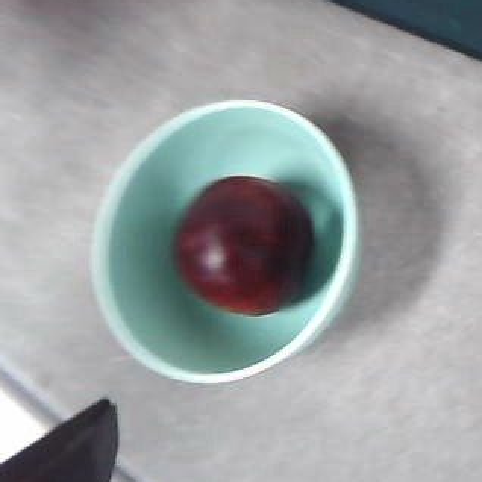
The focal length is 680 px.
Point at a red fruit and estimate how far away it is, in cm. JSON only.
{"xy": [241, 246], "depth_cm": 27.7}
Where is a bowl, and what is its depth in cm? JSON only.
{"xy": [188, 340], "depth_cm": 30.7}
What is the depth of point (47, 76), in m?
0.416
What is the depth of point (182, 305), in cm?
32.2
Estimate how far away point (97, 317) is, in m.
0.366
